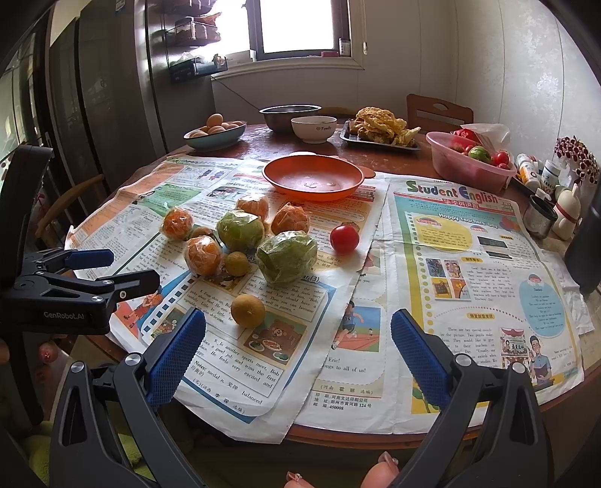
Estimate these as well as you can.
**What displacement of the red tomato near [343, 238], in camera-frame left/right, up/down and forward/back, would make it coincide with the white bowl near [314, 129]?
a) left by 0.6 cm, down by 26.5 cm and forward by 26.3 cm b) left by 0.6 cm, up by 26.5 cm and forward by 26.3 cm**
b

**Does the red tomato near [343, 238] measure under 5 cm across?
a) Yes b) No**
a

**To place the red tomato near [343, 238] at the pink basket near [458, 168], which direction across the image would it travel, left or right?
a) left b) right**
b

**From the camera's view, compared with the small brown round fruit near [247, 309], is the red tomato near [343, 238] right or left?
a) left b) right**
b

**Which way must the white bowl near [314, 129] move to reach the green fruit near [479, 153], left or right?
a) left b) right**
b

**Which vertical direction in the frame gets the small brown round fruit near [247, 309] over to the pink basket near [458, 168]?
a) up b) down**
a

